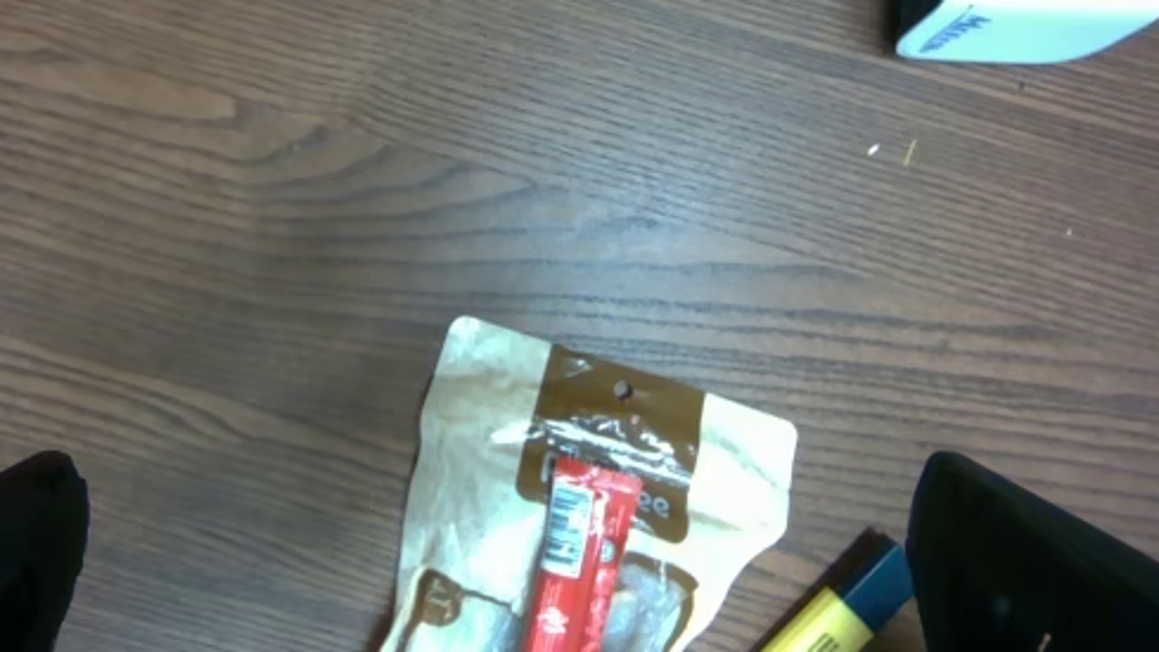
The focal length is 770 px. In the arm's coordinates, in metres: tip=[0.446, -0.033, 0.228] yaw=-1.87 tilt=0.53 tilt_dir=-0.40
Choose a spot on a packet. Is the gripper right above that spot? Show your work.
Packet: at (534, 404)
Going straight down, the gripper lands at: (453, 345)
Gap right in the image ≈ 0.033 m
Gap up in the image ≈ -0.023 m
Image right, in the arm's axes = (cos(yaw), sin(yaw)) = (cos(-1.87), sin(-1.87)) = (-0.295, -0.956)
Image up, in the arm's axes = (-sin(yaw), cos(yaw)) = (0.956, -0.295)
Move = gap right · image right + gap up · image up = 0.033 · (-0.295, -0.956) + (-0.023) · (0.956, -0.295) = (-0.032, -0.025) m
Goal = tip + move = (0.446, -0.033) + (-0.032, -0.025) = (0.414, -0.058) m
Distance to move = √((-0.032)² + (-0.025)²) = 0.041 m
Lined up (within 0.02 m)? 0.041 ≥ 0.02, so no
